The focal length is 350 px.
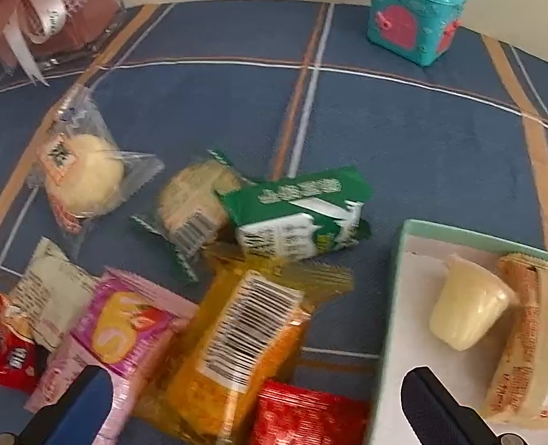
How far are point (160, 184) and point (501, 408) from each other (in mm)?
240

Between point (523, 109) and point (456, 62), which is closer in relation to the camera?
point (523, 109)

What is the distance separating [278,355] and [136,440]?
0.311ft

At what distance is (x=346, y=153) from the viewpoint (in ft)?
0.764

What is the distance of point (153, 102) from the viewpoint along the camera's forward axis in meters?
0.271

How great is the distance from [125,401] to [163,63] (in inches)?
11.50

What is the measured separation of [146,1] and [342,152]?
37.7cm

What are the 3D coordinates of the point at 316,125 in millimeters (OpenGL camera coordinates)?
(31, 71, -247)

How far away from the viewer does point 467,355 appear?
162 mm

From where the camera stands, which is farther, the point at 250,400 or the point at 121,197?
the point at 121,197

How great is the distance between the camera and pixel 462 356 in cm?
16.2

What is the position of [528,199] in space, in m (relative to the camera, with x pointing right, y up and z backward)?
(0.193, 0.024, -0.213)

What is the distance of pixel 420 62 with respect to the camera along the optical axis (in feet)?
0.954

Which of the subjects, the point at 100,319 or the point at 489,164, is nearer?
the point at 100,319

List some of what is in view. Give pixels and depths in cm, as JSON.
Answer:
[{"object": "blue plaid tablecloth", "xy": [418, 121], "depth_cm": 24.9}, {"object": "jelly cup", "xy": [470, 308], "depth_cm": 14.5}, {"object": "toy-like teal box", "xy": [415, 16], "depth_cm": 25.4}]

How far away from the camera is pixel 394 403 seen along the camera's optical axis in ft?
0.500

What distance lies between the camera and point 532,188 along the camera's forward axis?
0.218 meters

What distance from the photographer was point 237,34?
323 millimetres
